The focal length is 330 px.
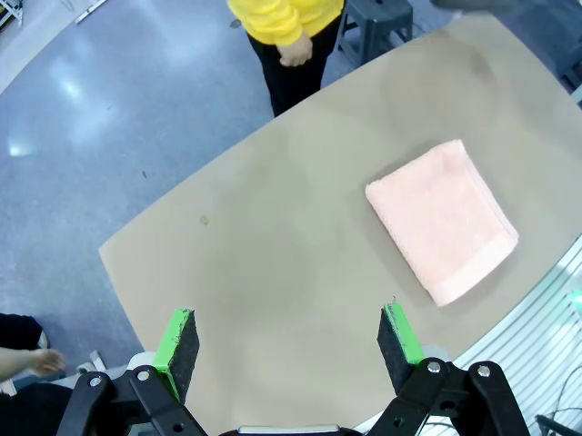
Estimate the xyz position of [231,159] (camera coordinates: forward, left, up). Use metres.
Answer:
(0.664, 0.122, 0.132)

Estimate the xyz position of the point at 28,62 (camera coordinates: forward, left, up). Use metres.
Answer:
(2.106, 2.463, 1.517)

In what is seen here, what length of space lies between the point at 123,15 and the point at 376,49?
2014mm

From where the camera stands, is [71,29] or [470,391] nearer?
[470,391]

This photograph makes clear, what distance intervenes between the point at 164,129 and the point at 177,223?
1.282 metres

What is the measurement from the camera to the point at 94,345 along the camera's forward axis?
60.39 inches

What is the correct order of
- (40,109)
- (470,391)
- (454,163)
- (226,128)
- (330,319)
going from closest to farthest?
(470,391) → (454,163) → (330,319) → (226,128) → (40,109)

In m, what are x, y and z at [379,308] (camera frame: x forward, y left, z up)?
(0.571, -0.162, -0.155)

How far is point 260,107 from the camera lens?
1661mm

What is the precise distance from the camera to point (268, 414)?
0.556 metres

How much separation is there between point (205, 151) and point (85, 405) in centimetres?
167.5

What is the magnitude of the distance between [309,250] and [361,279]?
0.110m

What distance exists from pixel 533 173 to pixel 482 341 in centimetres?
40.2

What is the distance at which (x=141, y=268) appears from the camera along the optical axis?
2.109 feet

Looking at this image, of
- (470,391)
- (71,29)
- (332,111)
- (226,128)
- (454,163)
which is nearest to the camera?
(470,391)

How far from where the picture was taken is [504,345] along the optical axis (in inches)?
25.21

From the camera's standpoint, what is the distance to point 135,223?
664mm

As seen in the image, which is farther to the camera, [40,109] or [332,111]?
[40,109]

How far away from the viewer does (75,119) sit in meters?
1.838

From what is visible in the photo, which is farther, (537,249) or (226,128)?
(226,128)

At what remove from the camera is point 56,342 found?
157.1 centimetres

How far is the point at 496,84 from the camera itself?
2.052 ft

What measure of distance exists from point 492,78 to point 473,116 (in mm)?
141
